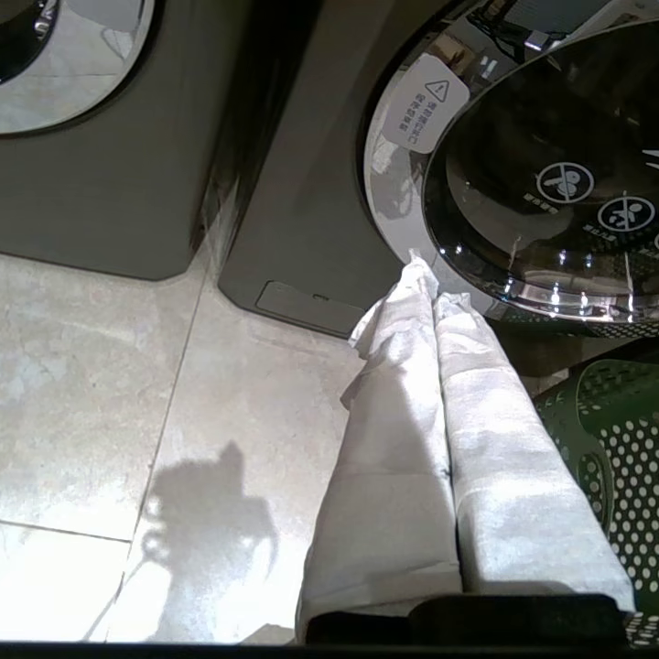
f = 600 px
Input: To group a napkin with the laundry basket at (630,419), which side of the photo, right or left, should it be placed on?
Output: right
Input: Say the laundry basket at (630,419) is blown leftward. Does it drift toward the edge or the middle of the image?
Output: the middle
